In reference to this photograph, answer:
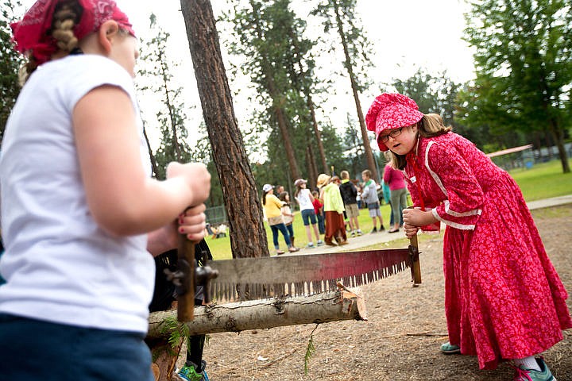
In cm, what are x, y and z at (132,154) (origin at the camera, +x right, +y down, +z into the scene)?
(-37, -9, 127)

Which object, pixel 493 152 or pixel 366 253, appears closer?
pixel 366 253

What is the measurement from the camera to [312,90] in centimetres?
3384

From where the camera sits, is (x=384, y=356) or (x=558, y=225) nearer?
(x=384, y=356)

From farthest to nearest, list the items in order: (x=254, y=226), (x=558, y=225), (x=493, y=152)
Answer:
(x=493, y=152)
(x=558, y=225)
(x=254, y=226)

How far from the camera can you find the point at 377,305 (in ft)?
21.6

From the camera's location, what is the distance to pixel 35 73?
54.4 inches

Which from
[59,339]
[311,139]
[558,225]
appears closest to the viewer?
[59,339]

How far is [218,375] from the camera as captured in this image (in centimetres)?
471

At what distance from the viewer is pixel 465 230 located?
140 inches

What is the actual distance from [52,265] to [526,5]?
3039cm

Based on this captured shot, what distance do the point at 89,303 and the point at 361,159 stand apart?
2866 inches

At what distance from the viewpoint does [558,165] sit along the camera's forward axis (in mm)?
47562

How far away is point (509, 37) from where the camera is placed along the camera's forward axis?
27.1 m

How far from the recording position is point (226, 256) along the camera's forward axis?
15.1 meters

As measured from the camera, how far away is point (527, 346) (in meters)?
3.27

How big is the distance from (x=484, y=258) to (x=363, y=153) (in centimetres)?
6946

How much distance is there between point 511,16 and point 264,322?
2822cm

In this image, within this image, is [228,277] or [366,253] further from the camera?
[366,253]

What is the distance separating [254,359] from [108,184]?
416cm

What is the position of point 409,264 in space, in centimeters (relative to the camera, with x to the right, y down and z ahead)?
(89, 53, 379)

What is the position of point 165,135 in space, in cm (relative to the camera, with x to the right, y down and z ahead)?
(-989, -454, 4325)

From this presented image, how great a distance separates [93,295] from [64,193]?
260 mm
